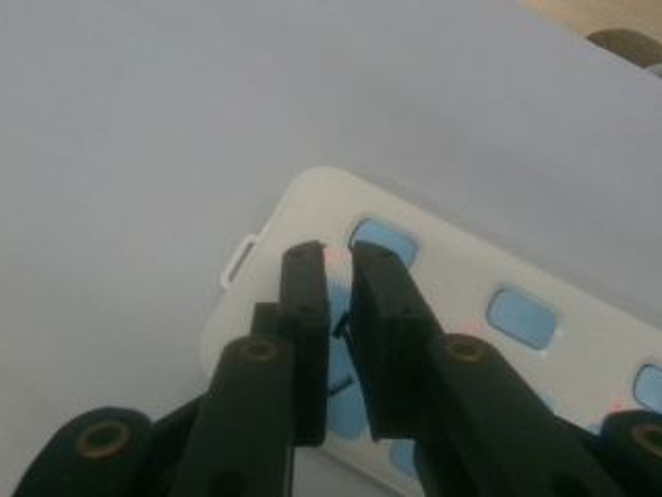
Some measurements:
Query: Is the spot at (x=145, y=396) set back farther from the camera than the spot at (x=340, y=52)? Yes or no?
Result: No
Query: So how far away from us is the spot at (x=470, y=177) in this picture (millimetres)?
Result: 170
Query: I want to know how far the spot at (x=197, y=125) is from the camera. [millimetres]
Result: 166
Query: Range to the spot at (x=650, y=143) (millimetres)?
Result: 179
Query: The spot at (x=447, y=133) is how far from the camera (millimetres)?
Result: 174
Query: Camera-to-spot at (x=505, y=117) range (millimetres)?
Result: 177
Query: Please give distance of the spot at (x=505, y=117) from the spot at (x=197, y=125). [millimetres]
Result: 118
